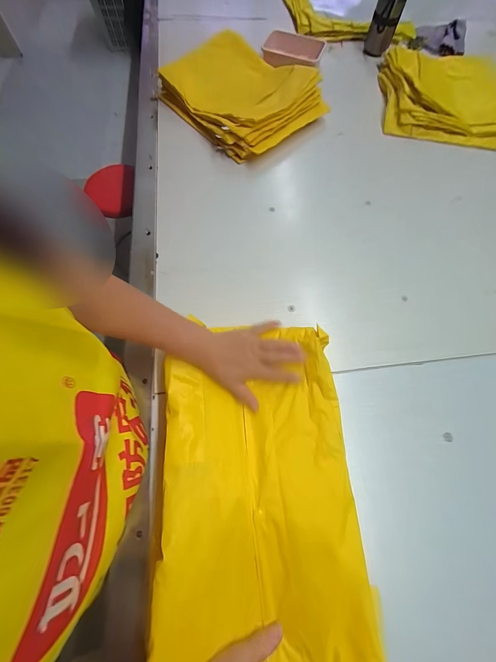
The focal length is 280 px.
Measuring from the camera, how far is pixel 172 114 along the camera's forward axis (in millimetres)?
677

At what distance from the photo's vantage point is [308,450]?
39.6 centimetres

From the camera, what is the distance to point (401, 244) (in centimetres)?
57.1

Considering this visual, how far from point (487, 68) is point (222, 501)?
1.31 metres

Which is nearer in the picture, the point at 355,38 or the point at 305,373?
the point at 305,373

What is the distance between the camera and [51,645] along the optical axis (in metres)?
0.20

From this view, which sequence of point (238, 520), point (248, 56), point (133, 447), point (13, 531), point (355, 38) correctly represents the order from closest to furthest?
point (13, 531)
point (133, 447)
point (238, 520)
point (248, 56)
point (355, 38)

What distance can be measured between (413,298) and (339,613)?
1.575ft

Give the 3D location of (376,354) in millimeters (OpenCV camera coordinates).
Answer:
(230, 39, 505)

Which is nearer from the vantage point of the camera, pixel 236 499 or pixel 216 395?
pixel 236 499

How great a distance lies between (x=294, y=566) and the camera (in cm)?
36.1

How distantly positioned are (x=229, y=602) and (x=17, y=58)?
9.609 feet

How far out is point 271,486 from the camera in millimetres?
383

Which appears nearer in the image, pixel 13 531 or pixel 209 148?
pixel 13 531

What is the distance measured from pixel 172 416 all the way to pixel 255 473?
0.438 feet

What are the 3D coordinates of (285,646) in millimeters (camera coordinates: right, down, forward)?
(44, 362, 356)

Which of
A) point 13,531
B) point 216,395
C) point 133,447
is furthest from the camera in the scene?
point 216,395

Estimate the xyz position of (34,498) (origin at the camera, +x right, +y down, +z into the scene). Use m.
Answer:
(-0.132, 0.101, 0.183)

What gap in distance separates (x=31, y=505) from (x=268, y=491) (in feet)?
0.90

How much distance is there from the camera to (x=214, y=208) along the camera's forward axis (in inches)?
24.23

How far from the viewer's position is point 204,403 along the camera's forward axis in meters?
0.41

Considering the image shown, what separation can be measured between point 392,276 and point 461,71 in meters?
0.79

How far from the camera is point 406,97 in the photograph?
26.90 inches
